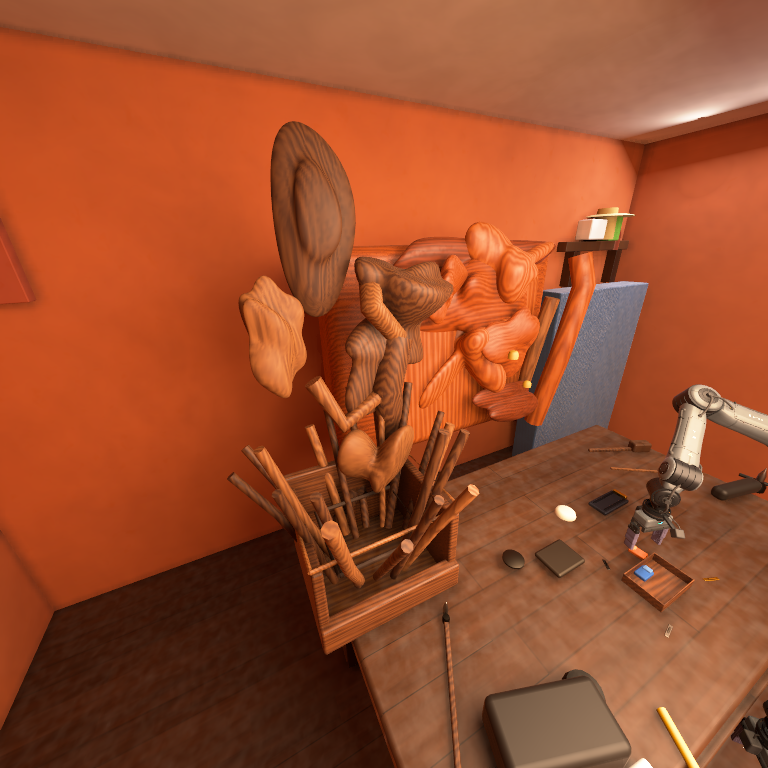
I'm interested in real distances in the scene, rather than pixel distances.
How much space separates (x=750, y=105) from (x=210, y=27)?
9.130 ft

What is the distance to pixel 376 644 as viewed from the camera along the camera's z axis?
0.871 m

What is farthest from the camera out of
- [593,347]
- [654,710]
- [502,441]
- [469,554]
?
[502,441]

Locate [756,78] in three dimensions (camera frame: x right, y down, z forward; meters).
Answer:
(1.756, -1.441, 1.503)

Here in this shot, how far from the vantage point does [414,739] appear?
70.0cm

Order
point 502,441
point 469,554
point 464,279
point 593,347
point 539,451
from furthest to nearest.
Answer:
point 502,441, point 593,347, point 539,451, point 464,279, point 469,554

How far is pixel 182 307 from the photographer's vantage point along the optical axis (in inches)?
59.42

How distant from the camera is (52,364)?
4.505 feet

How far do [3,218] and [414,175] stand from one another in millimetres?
1770

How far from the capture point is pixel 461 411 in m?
1.747

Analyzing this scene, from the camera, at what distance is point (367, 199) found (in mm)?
1709

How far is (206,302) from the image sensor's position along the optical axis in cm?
154.5

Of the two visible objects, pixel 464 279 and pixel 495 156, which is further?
pixel 495 156

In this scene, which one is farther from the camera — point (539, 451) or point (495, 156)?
point (495, 156)

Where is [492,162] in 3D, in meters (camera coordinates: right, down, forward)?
(0.666, -1.359, 1.956)

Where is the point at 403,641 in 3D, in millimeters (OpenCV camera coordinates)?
(54, 708, 876)

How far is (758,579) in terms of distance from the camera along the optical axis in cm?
100.9

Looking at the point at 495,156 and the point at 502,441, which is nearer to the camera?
the point at 495,156

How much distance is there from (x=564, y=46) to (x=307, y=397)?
1.938 m

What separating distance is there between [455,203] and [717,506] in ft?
6.398

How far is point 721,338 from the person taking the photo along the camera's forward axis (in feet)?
7.510

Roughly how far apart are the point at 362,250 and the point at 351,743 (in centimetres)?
193.5

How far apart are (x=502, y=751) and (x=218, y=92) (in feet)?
7.330
